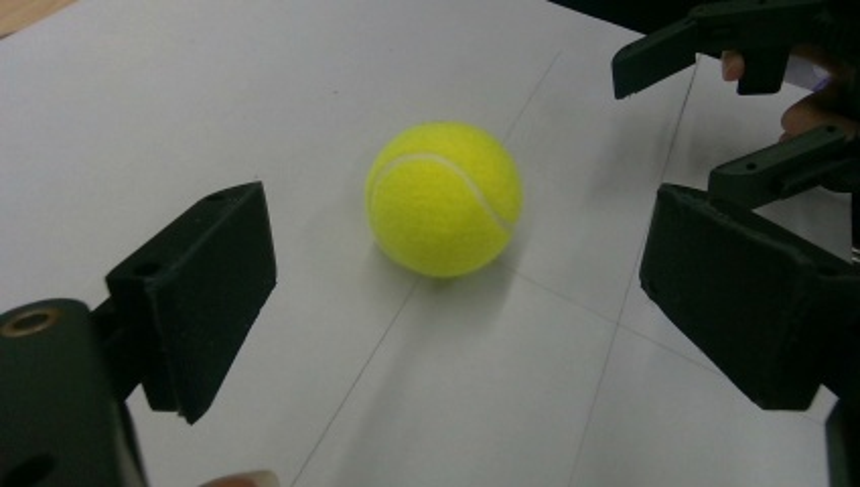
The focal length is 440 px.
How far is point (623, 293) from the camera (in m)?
0.217
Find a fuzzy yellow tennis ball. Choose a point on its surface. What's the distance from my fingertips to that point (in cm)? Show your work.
Where the fingertips would meet: at (449, 224), depth ≈ 10.8 cm
Fuzzy yellow tennis ball: at (443, 191), depth ≈ 16.4 cm
Forward = object depth - fingertip depth = 16.4 - 10.8 = 5.6 cm
Right of the fingertips ≈ 0.0 cm
Down from the fingertips ≈ -1.5 cm
Distance = sqrt(forward^2 + right^2 + down^2) = sqrt(5.6^2 + 0.0^2 + (-1.5)^2) = 5.8 cm
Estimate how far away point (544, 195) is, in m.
0.247
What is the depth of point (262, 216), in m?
0.096
